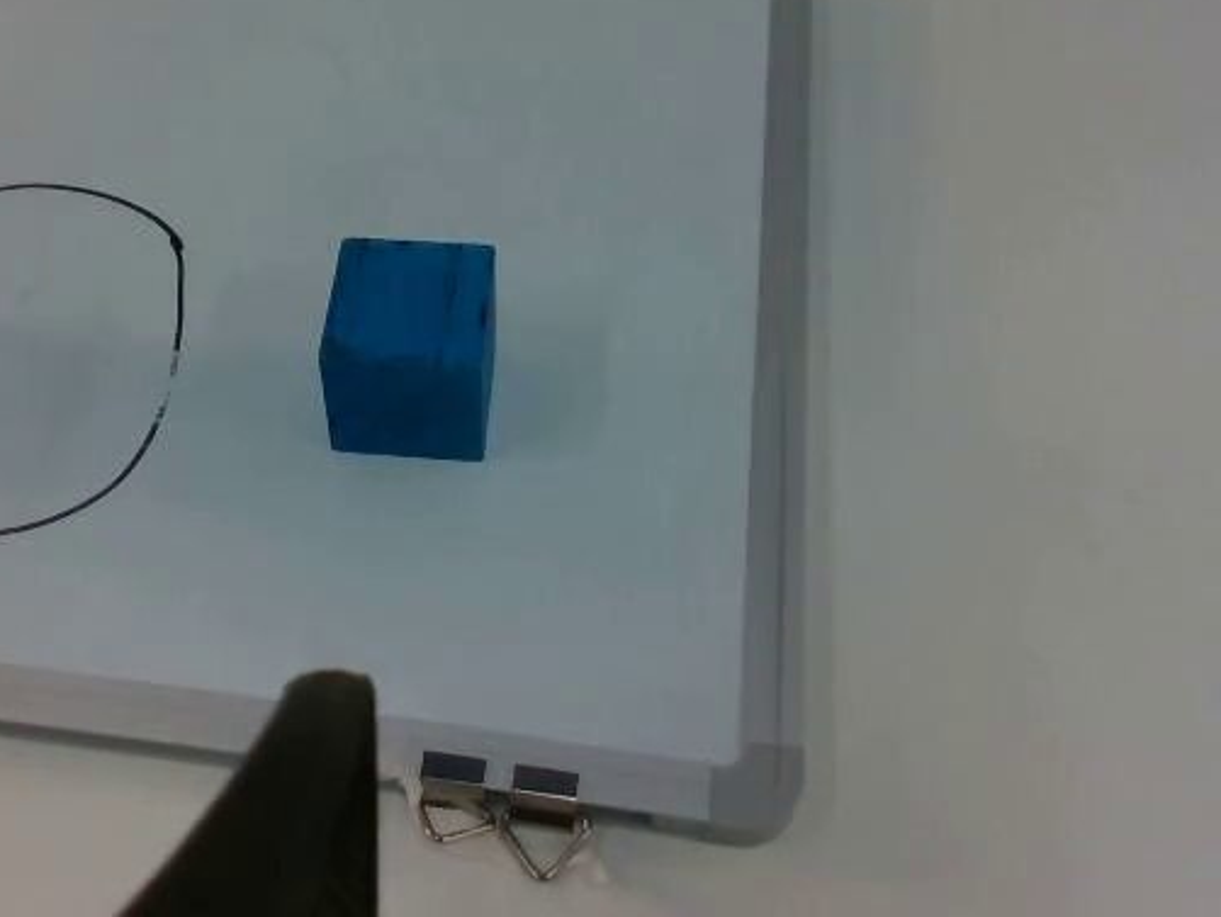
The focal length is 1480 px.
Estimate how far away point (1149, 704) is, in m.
0.412
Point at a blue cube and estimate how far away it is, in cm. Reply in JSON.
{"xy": [407, 346], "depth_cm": 43.0}
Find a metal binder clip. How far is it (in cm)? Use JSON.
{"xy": [456, 777], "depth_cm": 39.4}
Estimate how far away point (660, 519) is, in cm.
45.1
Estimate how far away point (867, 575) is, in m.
0.442
